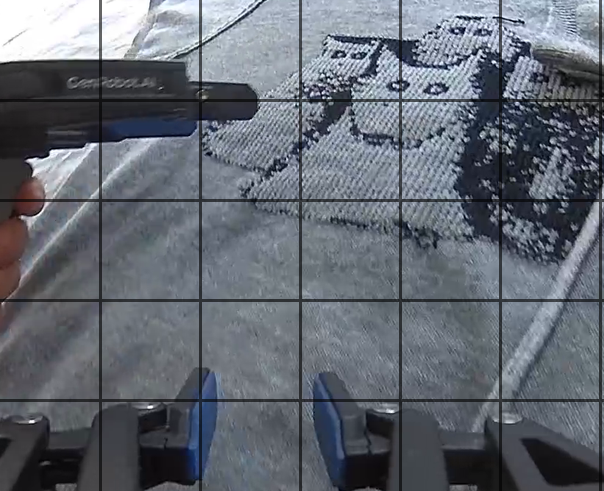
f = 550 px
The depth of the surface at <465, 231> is 20.5 cm.
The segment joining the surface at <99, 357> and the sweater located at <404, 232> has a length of 14.9 cm.
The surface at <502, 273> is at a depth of 19.0 cm.
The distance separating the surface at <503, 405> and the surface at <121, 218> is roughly 22.3 cm.
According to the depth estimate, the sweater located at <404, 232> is 21.7 cm from the camera.
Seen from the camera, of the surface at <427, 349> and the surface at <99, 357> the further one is the surface at <99, 357>.
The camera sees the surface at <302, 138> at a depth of 27.9 cm.
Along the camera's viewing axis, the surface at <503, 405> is 16.1 cm out.
